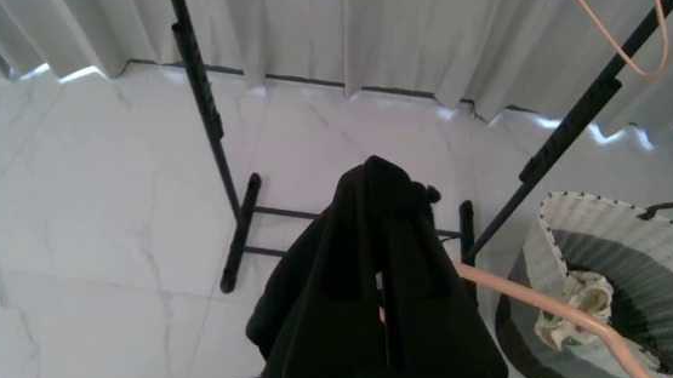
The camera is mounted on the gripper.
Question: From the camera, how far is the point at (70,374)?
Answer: around 1.006 metres

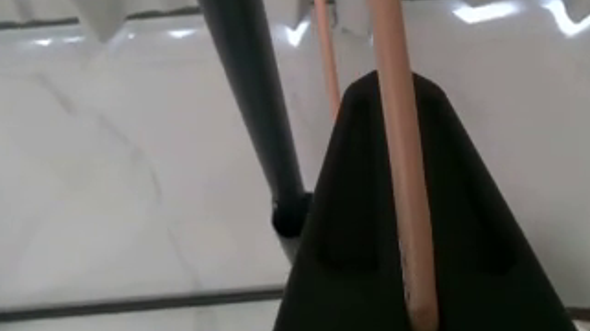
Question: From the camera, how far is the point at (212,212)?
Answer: around 1.172 metres

